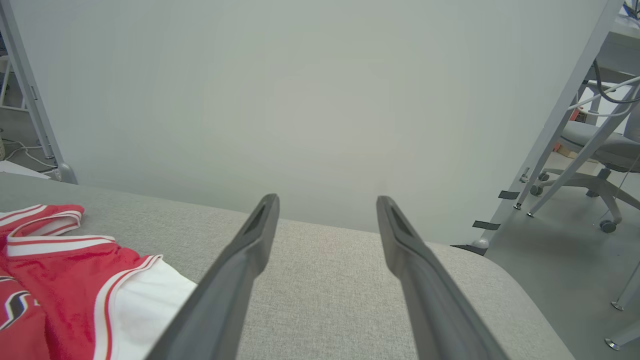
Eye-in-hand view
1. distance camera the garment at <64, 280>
0.226 meters
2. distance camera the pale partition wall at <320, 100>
0.513 meters
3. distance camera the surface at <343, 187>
0.605 meters
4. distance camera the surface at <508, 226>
1.211 meters
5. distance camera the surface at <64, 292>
0.216 meters
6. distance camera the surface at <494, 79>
0.457 meters
